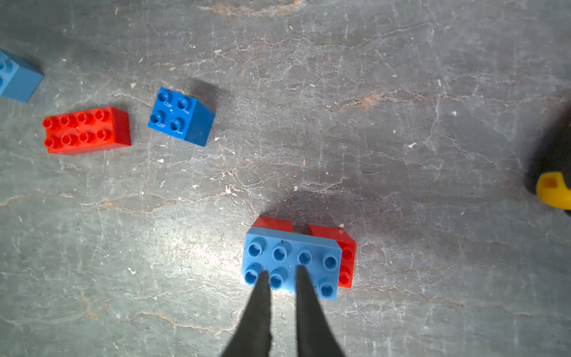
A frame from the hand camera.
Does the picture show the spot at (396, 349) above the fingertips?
No
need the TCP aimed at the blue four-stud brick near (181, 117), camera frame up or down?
Up
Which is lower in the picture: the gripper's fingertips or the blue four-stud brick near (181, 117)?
The gripper's fingertips
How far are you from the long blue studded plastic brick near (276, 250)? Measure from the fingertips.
1.4 in
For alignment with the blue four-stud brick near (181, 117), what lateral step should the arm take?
Left: 3.1 in
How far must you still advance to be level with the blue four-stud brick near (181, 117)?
3.8 in
